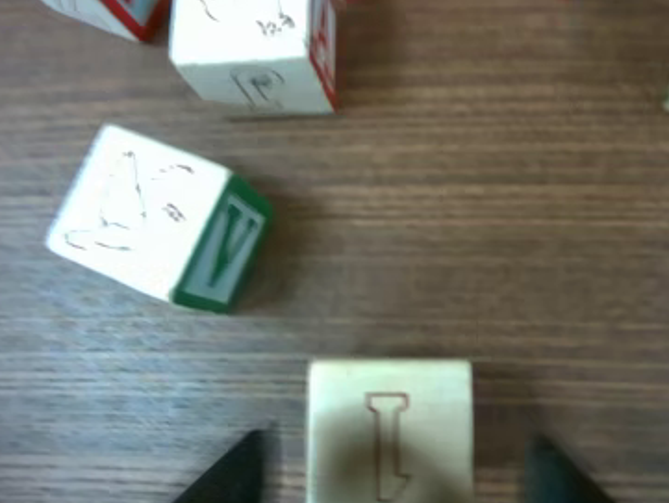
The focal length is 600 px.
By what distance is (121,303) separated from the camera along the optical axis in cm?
15.6

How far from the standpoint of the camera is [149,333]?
153 millimetres

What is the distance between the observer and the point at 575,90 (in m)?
0.14

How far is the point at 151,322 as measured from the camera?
6.04 inches

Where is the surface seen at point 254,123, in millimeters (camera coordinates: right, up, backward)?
(-20, 33, -158)

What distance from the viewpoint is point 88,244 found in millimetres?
128

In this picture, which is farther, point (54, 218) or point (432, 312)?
point (54, 218)

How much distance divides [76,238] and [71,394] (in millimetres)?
46

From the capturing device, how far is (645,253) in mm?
133

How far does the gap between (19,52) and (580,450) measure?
0.18 m

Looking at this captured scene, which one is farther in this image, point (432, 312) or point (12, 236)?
point (12, 236)

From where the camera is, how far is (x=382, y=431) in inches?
4.23

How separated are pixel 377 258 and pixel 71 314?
0.08 m

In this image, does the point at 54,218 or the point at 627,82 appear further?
the point at 54,218

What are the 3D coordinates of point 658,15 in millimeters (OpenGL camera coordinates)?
(82, 60, -143)

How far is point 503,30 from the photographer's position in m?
0.15

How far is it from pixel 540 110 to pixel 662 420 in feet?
0.25

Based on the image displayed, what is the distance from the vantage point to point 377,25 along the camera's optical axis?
157 mm

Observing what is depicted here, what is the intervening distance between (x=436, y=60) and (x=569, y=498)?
0.376ft

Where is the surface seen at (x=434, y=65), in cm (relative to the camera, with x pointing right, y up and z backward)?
(2.6, 4.8, -15.2)

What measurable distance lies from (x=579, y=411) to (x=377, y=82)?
9.4 centimetres
